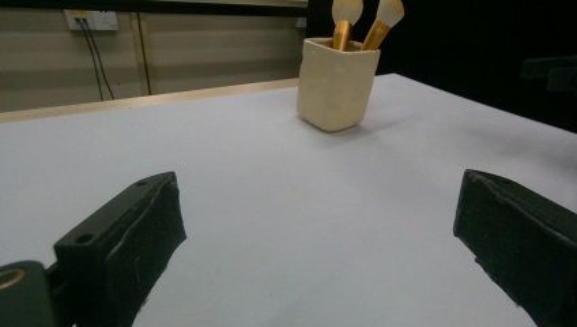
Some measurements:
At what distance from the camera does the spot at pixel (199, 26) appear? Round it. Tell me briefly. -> In this image, the depth of the spot at pixel (199, 26) is roughly 146 cm.
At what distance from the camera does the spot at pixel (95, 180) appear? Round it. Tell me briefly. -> In this image, the depth of the spot at pixel (95, 180) is roughly 27 cm.
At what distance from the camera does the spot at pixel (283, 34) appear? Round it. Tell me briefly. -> In this image, the depth of the spot at pixel (283, 34) is roughly 177 cm.
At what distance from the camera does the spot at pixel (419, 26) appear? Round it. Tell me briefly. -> In this image, the depth of the spot at pixel (419, 26) is roughly 104 cm.
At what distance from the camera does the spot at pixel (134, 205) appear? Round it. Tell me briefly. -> In this image, the depth of the spot at pixel (134, 205) is roughly 7 cm.
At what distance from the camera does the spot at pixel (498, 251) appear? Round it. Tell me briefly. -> In this image, the depth of the spot at pixel (498, 251) is roughly 7 cm.
